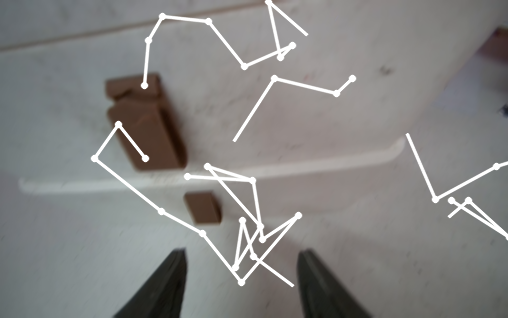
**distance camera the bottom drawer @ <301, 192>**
About 125mm.

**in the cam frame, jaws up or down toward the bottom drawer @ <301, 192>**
Up.

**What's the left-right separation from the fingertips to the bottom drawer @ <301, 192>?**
Right 38mm.

